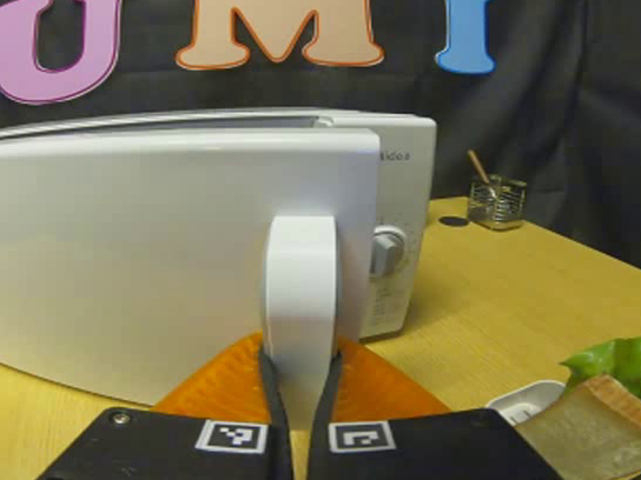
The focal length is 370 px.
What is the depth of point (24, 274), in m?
0.16
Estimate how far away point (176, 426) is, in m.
0.07
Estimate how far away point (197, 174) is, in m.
0.14
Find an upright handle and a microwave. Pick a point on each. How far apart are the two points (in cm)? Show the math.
Upright handle: pixel (301, 288), depth ≈ 11.6 cm
Microwave: pixel (402, 160), depth ≈ 24.6 cm
Difference in the image plane ≈ 9.3 cm
Depth difference = 24.6 - 11.6 = 13.0 cm
Straight-line distance = √(difference in the image plane² + depth difference²) = √(9.3² + 13.0²) = 16.0 cm
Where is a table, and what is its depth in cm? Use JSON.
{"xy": [559, 300], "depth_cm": 35.9}
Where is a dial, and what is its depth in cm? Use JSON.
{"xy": [384, 251], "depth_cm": 25.8}
